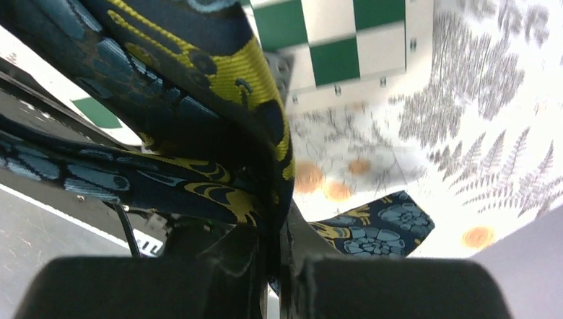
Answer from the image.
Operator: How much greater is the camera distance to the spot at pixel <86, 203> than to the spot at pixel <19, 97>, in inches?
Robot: 2.5 inches.
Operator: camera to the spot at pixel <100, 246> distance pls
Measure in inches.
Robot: 15.4 inches.
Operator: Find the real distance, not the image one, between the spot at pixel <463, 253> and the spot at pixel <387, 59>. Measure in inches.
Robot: 10.5 inches.
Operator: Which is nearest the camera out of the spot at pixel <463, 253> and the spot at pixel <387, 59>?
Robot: The spot at pixel <387, 59>.
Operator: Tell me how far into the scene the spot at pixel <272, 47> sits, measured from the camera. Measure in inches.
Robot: 9.8 inches.
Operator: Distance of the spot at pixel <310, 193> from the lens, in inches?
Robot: 13.2 inches.
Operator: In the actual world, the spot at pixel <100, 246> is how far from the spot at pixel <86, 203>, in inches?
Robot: 3.1 inches.
